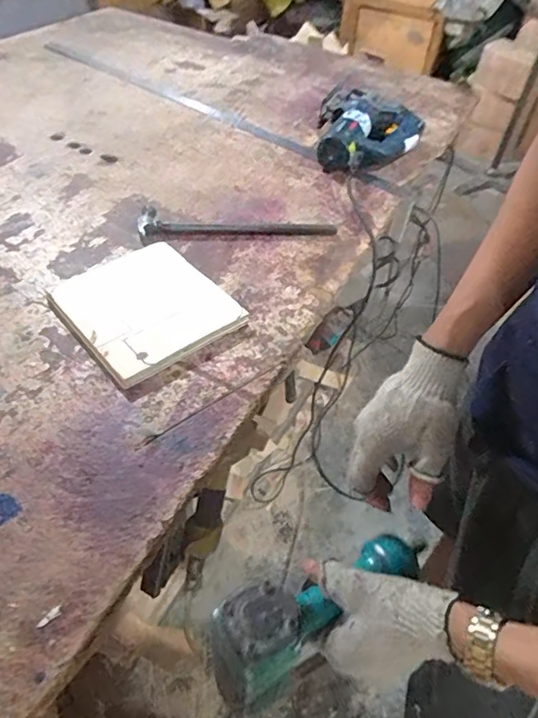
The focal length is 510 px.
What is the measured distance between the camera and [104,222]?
2.453ft

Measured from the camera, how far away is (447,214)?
2.22 metres

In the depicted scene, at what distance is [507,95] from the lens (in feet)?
6.65

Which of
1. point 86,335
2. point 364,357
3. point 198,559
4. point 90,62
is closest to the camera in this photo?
point 86,335

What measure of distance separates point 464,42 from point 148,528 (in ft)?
8.26

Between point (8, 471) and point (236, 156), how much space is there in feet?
2.19

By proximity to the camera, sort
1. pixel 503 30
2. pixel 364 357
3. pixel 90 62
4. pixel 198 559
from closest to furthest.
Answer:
pixel 198 559, pixel 90 62, pixel 364 357, pixel 503 30

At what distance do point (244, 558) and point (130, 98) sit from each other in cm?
102.3

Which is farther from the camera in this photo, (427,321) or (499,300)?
(427,321)

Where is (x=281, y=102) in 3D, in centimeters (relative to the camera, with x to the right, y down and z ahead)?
(2.5, -53.7, 106.0)

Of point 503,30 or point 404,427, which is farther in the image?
point 503,30

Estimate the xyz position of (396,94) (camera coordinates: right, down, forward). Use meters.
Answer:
(0.290, -0.600, 1.151)

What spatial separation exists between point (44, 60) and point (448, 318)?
1.14m

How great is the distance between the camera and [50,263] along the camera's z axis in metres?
0.69

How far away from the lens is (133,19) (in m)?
1.33

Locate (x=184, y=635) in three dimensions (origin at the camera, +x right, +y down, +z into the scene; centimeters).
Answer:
(-15.5, 51.0, 93.7)

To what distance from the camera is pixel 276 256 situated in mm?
736

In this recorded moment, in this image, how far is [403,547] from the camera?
1.493 ft

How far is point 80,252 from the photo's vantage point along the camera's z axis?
706 mm

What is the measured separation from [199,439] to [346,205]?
49.0 cm

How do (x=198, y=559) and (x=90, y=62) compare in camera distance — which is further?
(x=90, y=62)

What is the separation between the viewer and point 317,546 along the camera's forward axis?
121.8 centimetres

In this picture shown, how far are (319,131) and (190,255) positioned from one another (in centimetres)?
44.4
